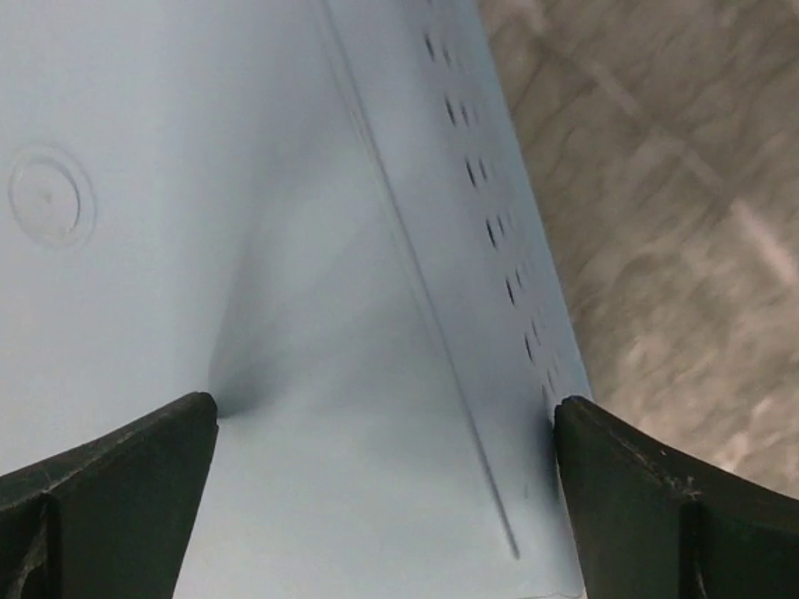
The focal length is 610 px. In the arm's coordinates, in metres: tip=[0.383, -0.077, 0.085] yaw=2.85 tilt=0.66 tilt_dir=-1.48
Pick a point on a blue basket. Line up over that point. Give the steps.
Blue basket: pixel (85, 210)
Going straight down, the gripper lands at: (385, 408)
Gap right in the picture ≈ -0.069 m
Gap up in the picture ≈ 0.047 m
Picture right, in the arm's axes = (cos(yaw), sin(yaw)) = (cos(2.85), sin(2.85)) = (-0.958, 0.287)
Picture up, in the arm's axes = (-sin(yaw), cos(yaw)) = (-0.287, -0.958)
Move = gap right * picture right + gap up * picture up = -0.069 * (-0.958, 0.287) + 0.047 * (-0.287, -0.958) = (0.053, -0.065) m
Target = tip + move = (0.383, -0.077) + (0.053, -0.065) = (0.436, -0.142) m
Length of the move = sqrt(0.053^2 + (-0.065)^2) = 0.084 m
Lined up before moving (within 0.02 m)? 0.084 >= 0.02, so no
